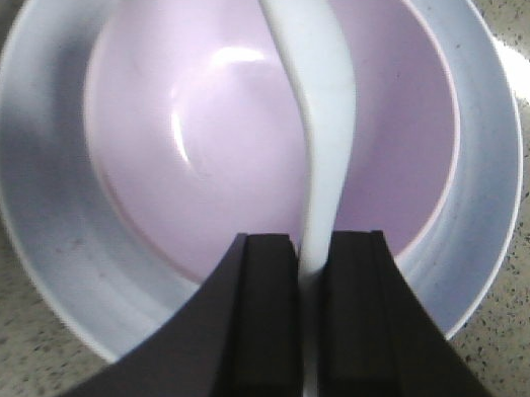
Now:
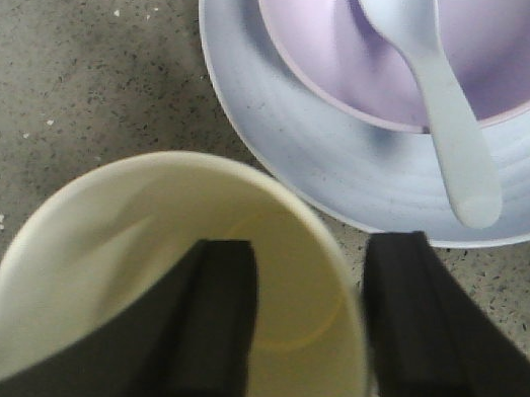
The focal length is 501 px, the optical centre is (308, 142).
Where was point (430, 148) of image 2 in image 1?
hidden
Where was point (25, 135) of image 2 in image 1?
out of view
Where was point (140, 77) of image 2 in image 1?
out of view
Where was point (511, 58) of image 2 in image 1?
[355, 195]
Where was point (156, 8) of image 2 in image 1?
out of view
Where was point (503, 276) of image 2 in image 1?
out of view
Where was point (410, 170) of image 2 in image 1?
hidden
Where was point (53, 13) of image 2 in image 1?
out of view
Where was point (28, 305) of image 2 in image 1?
out of view
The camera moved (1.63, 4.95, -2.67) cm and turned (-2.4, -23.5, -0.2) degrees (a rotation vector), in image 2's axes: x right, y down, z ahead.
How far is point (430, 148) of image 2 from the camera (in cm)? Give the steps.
Match in image 1: hidden, so can't triangulate
Estimated depth: about 23.6 cm
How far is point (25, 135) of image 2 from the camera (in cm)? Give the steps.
Match in image 1: out of view, so can't triangulate
Estimated depth: about 27.1 cm
